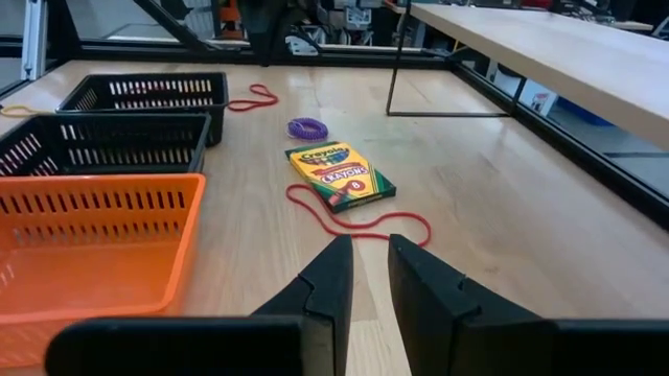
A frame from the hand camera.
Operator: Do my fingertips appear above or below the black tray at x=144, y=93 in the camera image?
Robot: Below
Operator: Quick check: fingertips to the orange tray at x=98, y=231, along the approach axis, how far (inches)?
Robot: Approximately 4.9 inches
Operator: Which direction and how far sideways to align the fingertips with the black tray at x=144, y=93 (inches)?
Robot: Left 9.8 inches
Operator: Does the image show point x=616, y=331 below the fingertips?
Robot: Yes
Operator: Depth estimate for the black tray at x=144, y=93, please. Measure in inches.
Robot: Approximately 16.4 inches
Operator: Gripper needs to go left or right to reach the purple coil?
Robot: Left
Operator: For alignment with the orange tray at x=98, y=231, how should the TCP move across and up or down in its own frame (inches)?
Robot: Left 7.3 inches and down 2.3 inches
